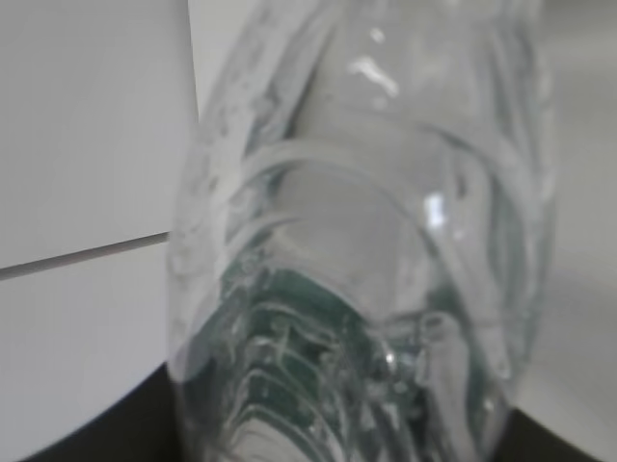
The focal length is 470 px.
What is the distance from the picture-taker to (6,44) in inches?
11.75

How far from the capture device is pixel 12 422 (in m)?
0.337

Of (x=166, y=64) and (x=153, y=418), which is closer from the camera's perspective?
(x=153, y=418)

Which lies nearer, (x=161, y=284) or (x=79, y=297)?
(x=79, y=297)

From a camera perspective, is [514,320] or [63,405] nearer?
[514,320]

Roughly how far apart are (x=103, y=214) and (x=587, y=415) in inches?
12.54

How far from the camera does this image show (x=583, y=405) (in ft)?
0.637

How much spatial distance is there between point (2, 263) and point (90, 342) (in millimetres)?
89

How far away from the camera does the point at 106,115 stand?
0.344 m

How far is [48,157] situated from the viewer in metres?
0.323

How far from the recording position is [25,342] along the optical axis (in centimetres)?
33.3

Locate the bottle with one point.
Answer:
(366, 251)

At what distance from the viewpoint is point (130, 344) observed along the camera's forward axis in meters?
0.386

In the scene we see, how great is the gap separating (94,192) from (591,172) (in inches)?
12.18

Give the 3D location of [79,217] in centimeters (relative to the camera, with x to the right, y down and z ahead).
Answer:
(-16.3, 0.2, 34.1)

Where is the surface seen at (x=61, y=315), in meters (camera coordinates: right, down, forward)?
(-0.179, 0.073, 0.345)

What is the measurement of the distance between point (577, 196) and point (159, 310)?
325mm

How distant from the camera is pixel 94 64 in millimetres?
335
